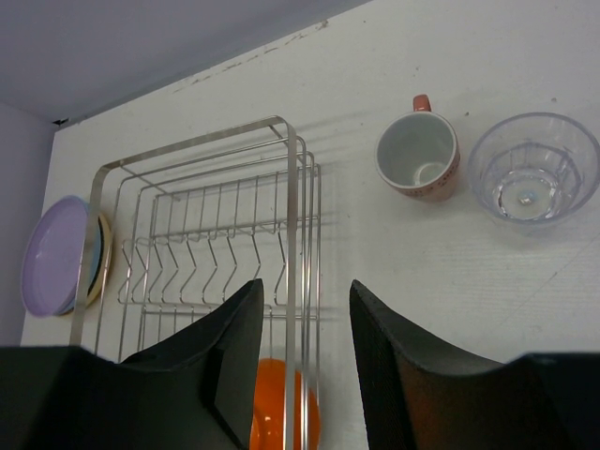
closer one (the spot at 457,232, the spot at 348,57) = spot at 457,232
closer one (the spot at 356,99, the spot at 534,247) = spot at 534,247
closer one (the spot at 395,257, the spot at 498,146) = spot at 498,146
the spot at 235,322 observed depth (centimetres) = 9.6
